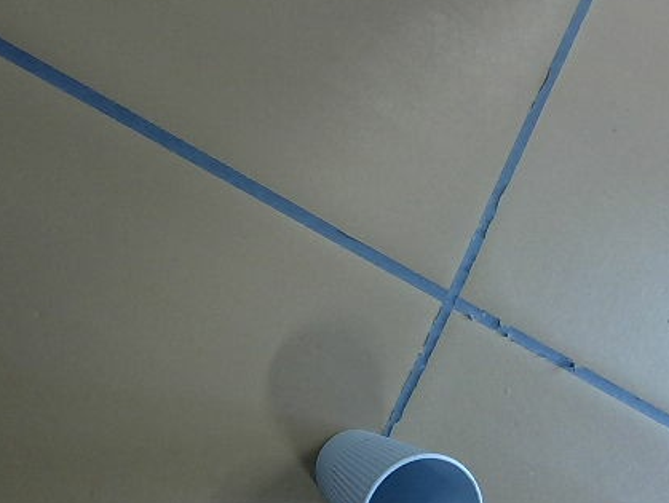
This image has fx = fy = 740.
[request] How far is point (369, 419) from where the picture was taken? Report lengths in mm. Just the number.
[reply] 540
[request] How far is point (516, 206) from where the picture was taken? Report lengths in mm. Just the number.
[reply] 582
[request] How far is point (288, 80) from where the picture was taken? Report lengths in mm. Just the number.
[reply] 508
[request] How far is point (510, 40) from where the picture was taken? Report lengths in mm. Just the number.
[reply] 574
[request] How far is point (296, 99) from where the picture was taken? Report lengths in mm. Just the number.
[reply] 511
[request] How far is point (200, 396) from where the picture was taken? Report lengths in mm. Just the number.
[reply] 492
